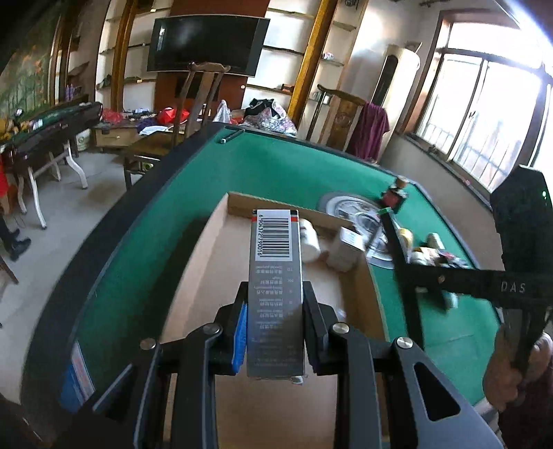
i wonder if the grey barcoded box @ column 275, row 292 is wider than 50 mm Nope
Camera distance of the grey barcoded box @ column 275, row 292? 100 mm
